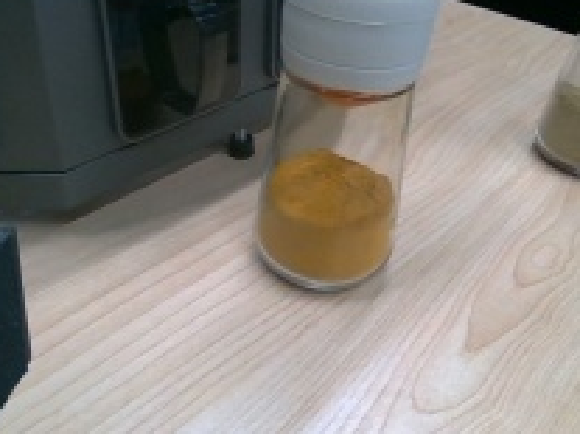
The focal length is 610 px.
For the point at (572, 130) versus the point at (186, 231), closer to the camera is the point at (186, 231).
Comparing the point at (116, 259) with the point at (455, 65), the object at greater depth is the point at (455, 65).
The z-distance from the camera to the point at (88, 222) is 32.8 cm.
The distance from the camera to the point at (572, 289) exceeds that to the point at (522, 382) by 5.2 cm.
